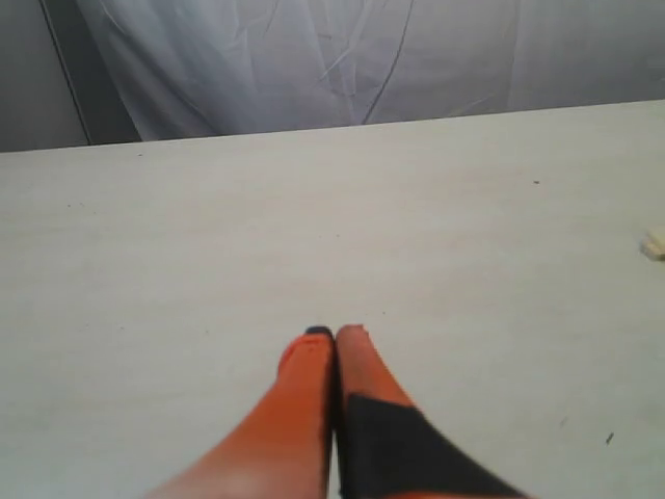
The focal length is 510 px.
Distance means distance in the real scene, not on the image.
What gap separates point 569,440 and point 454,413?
0.061 m

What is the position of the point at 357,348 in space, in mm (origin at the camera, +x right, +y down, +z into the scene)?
(6, 25, 104)

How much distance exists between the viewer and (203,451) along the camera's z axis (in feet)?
0.941

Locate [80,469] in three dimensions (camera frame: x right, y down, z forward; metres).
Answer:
(-0.136, 0.133, 0.282)

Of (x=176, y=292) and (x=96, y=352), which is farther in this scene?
(x=176, y=292)

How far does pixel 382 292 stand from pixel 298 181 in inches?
8.06

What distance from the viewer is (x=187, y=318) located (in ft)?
1.244

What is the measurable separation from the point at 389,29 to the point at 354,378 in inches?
29.32

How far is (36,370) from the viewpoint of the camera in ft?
1.130

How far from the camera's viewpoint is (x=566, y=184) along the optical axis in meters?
0.522

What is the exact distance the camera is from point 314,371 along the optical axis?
9.3cm

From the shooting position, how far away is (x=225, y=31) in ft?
2.496

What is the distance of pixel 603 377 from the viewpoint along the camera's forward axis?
31.5cm

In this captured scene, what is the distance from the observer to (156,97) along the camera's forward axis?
2.955ft

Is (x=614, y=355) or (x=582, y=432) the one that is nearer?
(x=582, y=432)

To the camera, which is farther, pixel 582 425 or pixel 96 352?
pixel 96 352

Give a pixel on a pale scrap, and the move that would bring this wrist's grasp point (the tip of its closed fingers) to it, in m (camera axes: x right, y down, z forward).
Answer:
(652,244), offset (0.263, -0.017, 0.306)

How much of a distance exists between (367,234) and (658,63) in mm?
646
